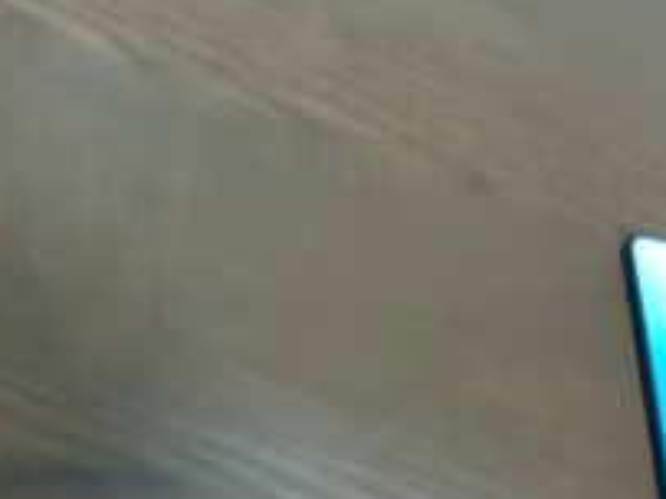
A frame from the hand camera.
For this image, determine the depth of the surface at [542, 366]. (Unit: cm) No need to be exact. Leave out the unit.
46

distance camera the surface at [224, 402]
(Unit: cm) No need to be exact. Leave out the unit.
39

What's the camera's distance to the surface at [96, 64] (cm)? No need to be exact. Leave out the unit.
46

Is the surface at [44, 477] farther from the camera than the surface at [513, 438]?
no

how about the surface at [162, 434], is it farther than 93 centimeters from the camera
no

